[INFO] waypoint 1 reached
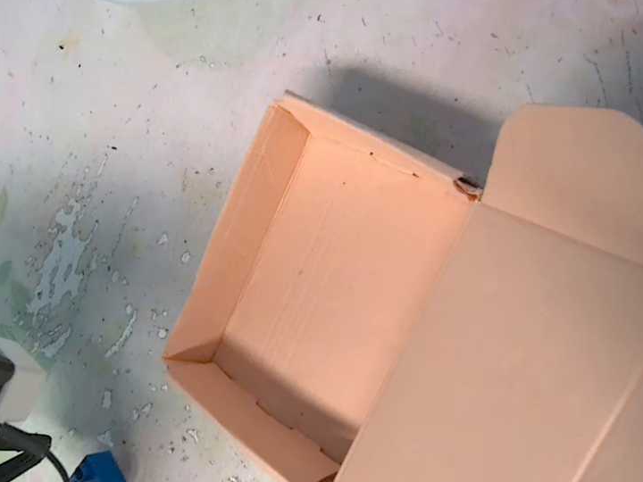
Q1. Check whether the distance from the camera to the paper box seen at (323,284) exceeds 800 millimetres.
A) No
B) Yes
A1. A

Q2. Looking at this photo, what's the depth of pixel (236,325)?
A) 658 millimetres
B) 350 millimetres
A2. B

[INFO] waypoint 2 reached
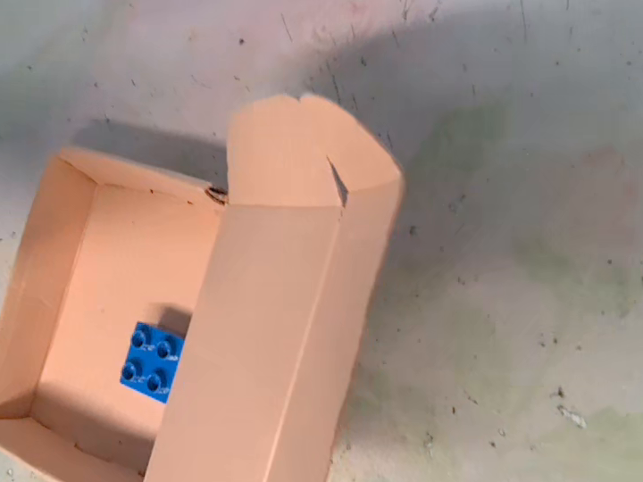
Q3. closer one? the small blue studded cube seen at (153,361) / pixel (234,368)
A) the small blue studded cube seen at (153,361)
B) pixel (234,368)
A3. B

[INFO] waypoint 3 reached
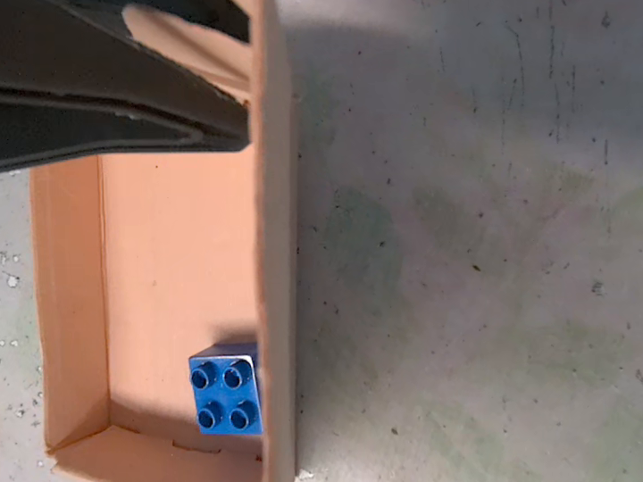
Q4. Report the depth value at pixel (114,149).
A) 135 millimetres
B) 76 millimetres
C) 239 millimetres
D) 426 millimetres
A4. A

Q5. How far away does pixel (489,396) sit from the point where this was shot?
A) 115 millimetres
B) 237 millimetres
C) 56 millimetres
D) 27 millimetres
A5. B

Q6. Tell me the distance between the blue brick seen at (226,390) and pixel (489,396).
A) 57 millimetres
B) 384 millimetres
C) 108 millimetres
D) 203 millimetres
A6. C

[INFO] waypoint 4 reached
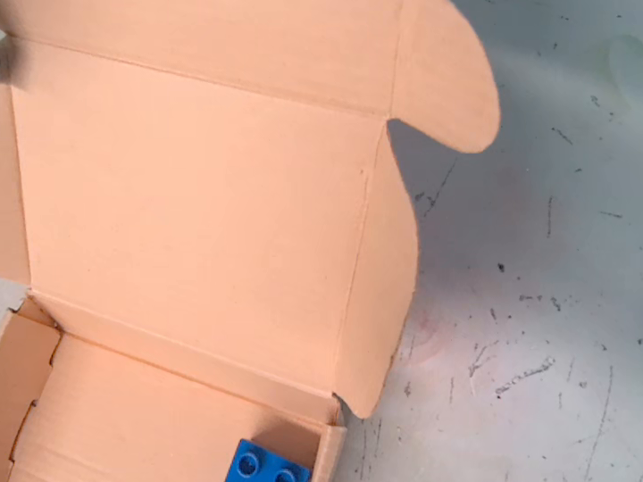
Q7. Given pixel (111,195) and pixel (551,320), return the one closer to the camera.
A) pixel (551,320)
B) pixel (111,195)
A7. B

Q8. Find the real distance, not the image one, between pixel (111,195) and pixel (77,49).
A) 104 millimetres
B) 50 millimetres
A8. B

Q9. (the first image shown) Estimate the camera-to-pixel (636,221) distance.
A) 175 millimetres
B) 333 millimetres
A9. A

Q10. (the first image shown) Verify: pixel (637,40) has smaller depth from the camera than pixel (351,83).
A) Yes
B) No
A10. A

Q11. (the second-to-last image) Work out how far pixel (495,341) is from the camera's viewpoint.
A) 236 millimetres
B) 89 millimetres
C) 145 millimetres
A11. A

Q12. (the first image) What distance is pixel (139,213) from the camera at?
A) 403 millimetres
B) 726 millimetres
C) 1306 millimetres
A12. A

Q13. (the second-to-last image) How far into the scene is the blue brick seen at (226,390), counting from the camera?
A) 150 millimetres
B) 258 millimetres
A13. B

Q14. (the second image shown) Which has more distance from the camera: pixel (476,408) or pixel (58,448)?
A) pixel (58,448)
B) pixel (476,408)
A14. A

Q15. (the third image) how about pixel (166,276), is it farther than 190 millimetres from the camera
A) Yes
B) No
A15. A

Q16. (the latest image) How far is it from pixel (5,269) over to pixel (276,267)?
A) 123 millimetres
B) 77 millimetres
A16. A

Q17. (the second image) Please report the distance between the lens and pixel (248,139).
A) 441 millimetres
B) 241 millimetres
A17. B

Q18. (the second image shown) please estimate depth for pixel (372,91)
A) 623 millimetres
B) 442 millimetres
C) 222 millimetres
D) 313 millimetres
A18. D

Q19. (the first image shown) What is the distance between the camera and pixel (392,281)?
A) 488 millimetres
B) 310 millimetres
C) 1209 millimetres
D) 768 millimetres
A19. B

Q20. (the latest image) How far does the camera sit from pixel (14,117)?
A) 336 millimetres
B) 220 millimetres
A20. B

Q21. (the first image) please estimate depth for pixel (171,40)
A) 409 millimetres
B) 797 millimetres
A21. A

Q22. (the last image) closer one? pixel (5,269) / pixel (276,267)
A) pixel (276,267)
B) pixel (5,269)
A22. A

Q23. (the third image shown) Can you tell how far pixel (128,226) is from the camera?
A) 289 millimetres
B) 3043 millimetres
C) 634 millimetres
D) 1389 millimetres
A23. A

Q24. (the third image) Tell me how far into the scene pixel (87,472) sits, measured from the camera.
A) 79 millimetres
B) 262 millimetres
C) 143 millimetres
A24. B

